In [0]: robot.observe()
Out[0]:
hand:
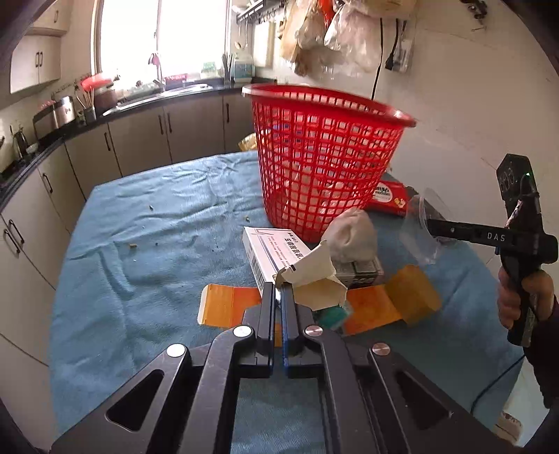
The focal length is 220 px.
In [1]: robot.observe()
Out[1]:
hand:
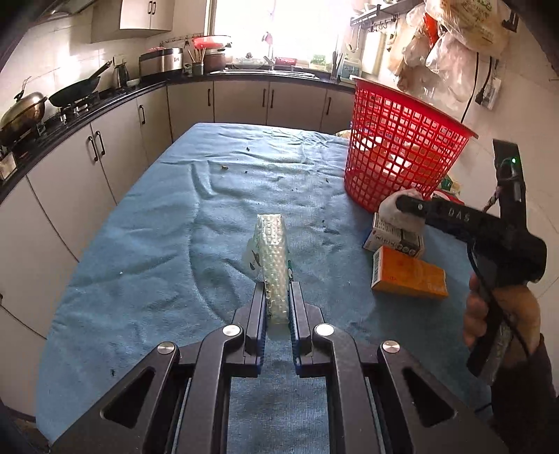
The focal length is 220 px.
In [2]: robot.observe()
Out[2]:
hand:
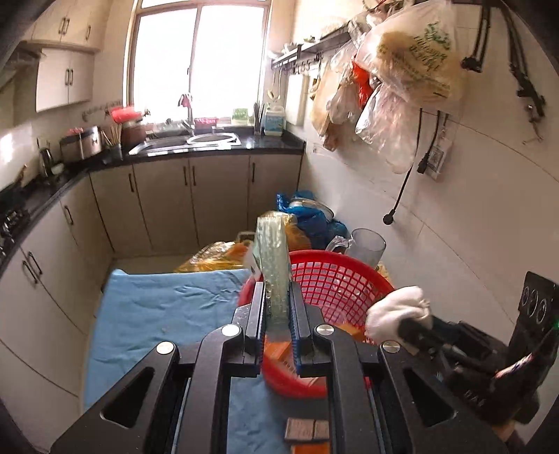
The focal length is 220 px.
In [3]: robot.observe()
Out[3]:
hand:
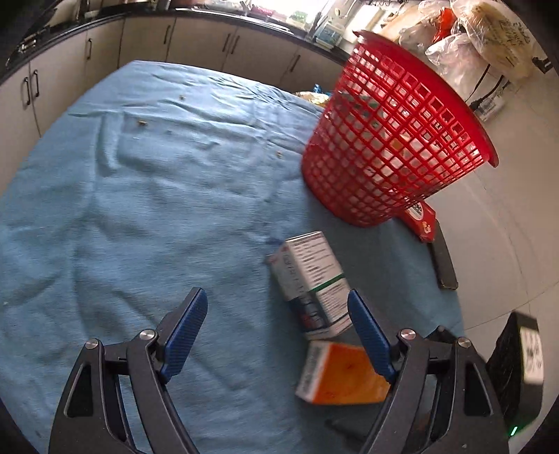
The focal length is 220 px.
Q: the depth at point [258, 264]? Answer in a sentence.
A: Point [258, 264] is at a depth of 17.1 centimeters.
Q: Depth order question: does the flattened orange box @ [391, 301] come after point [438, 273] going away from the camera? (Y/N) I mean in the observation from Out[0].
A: N
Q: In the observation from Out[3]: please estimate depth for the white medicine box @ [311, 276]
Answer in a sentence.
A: The white medicine box @ [311, 276] has a depth from the camera of 14.6 centimeters.
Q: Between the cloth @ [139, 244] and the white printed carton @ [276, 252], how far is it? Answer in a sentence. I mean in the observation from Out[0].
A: From the white printed carton @ [276, 252] to the cloth @ [139, 244] it is 21.3 centimeters.
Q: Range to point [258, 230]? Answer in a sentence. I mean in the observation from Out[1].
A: Point [258, 230] has a depth from the camera of 13.3 centimeters.
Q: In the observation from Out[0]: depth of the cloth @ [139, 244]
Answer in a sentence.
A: The camera's distance to the cloth @ [139, 244] comes out to 25.6 centimeters.
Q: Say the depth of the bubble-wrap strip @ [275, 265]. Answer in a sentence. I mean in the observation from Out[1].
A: The bubble-wrap strip @ [275, 265] appears at a camera distance of 11.0 centimeters.
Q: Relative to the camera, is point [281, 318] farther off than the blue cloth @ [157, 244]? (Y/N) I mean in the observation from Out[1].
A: N
